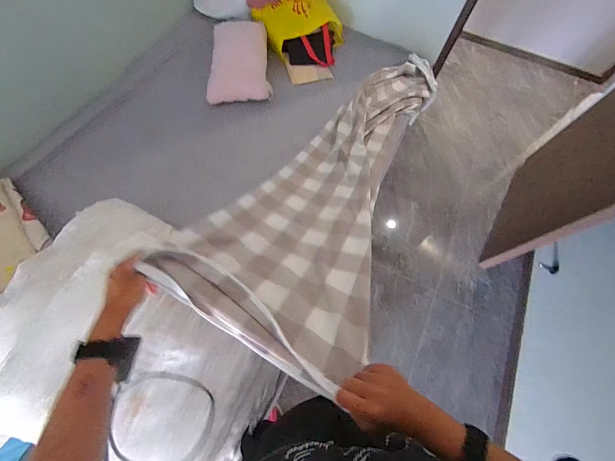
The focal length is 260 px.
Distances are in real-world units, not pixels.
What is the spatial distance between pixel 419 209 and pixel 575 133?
2.645 feet

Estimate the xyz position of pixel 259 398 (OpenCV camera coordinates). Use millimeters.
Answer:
(-114, 399, 628)

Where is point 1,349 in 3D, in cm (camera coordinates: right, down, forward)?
(-64.5, 25.0, 55.7)

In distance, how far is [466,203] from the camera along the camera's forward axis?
1.707 meters

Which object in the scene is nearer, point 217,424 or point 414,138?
point 217,424

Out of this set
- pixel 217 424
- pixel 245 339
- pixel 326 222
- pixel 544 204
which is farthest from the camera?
pixel 544 204

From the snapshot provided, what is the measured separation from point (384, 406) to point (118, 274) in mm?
448

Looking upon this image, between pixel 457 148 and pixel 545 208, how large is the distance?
2.393 ft

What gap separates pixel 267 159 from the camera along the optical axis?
3.632 feet

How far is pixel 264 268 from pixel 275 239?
9.9cm

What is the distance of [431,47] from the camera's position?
4.285ft

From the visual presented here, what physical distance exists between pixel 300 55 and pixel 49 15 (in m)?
0.895

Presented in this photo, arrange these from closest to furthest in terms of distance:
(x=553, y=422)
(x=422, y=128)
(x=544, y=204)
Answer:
(x=553, y=422) → (x=544, y=204) → (x=422, y=128)

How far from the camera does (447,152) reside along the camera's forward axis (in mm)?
1835

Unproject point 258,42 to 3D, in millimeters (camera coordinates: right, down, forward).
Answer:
(-210, -810, 1138)

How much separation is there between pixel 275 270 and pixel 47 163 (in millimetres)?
1023

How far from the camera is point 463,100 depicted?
2.001 metres

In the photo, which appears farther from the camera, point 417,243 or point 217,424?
point 417,243

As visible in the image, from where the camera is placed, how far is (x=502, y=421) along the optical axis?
1227 mm

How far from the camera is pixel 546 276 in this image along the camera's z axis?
1.346 m

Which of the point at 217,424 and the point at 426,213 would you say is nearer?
the point at 217,424

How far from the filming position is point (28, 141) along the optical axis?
0.941m

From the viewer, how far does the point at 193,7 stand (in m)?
1.230
